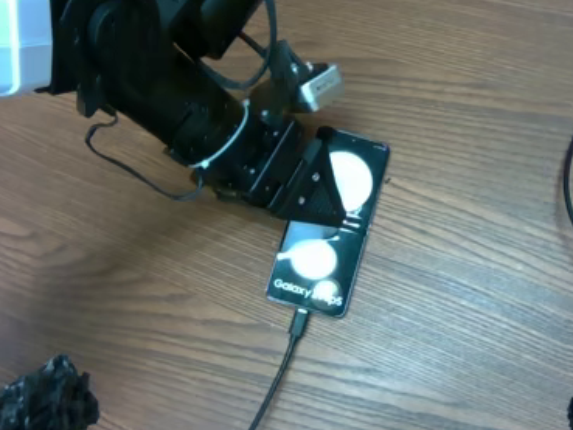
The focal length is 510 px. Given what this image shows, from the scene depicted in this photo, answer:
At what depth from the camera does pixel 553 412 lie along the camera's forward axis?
368 millimetres

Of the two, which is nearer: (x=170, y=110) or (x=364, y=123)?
(x=170, y=110)

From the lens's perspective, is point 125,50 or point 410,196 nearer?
point 125,50

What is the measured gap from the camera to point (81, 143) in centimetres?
54.8

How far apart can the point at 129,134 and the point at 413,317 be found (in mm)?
339

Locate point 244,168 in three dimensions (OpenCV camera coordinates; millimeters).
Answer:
(-28, -33, 360)

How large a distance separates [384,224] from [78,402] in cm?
37.1

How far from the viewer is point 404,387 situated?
0.40 m

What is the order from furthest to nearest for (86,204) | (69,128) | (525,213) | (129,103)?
1. (69,128)
2. (86,204)
3. (525,213)
4. (129,103)

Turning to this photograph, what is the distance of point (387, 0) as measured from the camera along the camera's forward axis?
1.694ft

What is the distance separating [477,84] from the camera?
0.46 m

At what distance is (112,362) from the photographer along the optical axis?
1.529ft

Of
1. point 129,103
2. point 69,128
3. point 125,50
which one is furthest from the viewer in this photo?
point 69,128

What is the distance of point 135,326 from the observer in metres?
0.47

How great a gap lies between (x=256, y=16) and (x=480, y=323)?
15.37 inches

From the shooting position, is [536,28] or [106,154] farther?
[106,154]

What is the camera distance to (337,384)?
41.3cm

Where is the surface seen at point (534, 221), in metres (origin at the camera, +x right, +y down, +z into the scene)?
(0.214, 0.005, 0.413)

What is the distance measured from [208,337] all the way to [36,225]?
0.719ft

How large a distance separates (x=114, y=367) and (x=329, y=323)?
196 mm

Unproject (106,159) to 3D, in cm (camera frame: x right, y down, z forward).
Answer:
(-18.1, -5.7, 53.4)

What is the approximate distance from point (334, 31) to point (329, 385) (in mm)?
348

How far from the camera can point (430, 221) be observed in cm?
43.4
